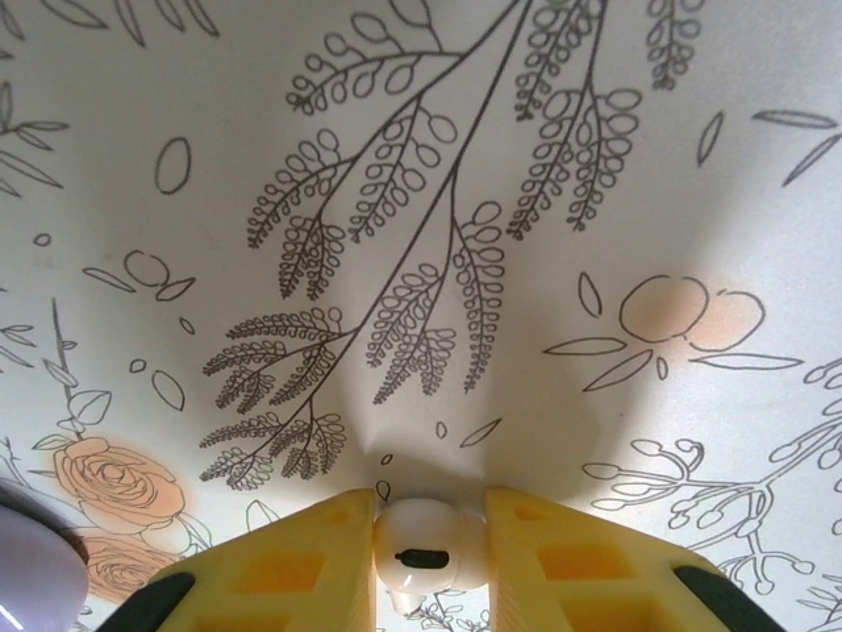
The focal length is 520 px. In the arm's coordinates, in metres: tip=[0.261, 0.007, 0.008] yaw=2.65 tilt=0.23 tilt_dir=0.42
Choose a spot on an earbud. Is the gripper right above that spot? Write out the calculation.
Earbud: at (428, 543)
Spot straight below the gripper: (431, 511)
Error right in the image ≈ 0.000 m
Error up in the image ≈ 0.004 m
Image right, in the arm's axes = (cos(yaw), sin(yaw)) = (cos(2.65), sin(2.65)) = (-0.882, 0.472)
Image up, in the arm's axes = (-sin(yaw), cos(yaw)) = (-0.472, -0.882)
Move = error right × image right + error up × image up = 0.000 × (-0.882, 0.472) + 0.004 × (-0.472, -0.882) = (-0.002, -0.004) m
Goal = tip + move = (0.261, 0.007) + (-0.002, -0.004) = (0.259, 0.003) m
Length of the move = √((-0.002)² + (-0.004)²) = 0.004 m
Lined up (within 0.02 m)? 0.004 < 0.02, so yes
